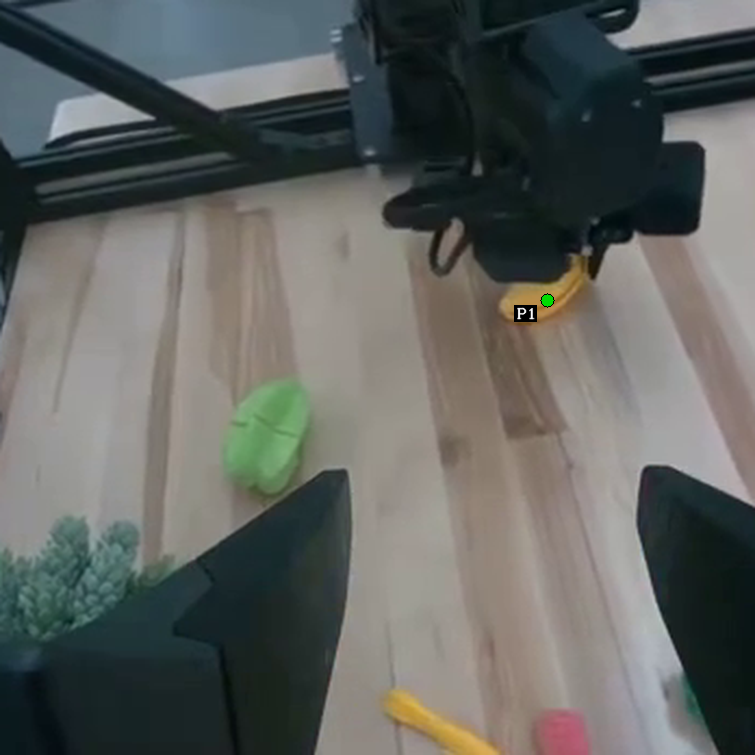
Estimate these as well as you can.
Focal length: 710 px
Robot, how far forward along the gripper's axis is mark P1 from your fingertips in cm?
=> 38.6
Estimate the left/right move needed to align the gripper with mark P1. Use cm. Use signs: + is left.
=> -7.0
